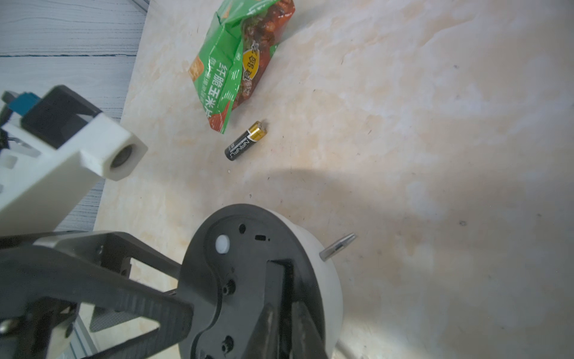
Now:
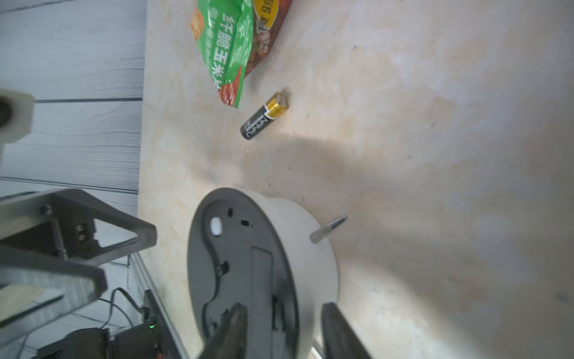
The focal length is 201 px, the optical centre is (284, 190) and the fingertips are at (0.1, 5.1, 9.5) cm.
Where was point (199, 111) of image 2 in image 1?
[181, 145]
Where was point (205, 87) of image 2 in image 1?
[189, 125]
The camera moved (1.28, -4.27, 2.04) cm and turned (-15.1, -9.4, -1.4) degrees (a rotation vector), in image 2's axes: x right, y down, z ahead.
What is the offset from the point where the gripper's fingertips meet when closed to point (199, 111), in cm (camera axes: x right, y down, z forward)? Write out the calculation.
Match in image 1: (181, 145)
Lens distortion: small, but non-square pixels can throw off triangulation
Depth: about 26.8 cm
Right of the camera: about -11.3 cm
Down from the camera: about -9.9 cm
Offset = (right, down, depth) - fingertips = (-11.3, -9.9, 26.8) - (0.1, 5.1, 9.5) = (-11.4, -15.0, 17.3) cm
Between the fingers? no
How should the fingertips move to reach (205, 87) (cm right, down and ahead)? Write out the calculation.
Match in image 1: (189, 125)
Lens distortion: small
Corrected for the turn = (189, 125) rotated by (15.1, 9.4, 1.4) degrees = (220, 64)
Parallax in y = 64 - 87 = -23 px
Pixels from centre = 64 - 190 = -126 px
Depth = (focal length * move down - pixels from centre * move ahead) / parallax = (201 * (-4.27) - (-126) * 2.04) / (-23) = (-858.27 - (-257.04)) / (-23) = -601.23 / (-23) = 26.1 cm
Right of the camera: about -10.3 cm
Down from the camera: about -12.5 cm
Offset = (right, down, depth) - fingertips = (-10.3, -12.5, 26.1) - (0.1, 5.1, 9.5) = (-10.4, -17.6, 16.6) cm
Between the fingers? no
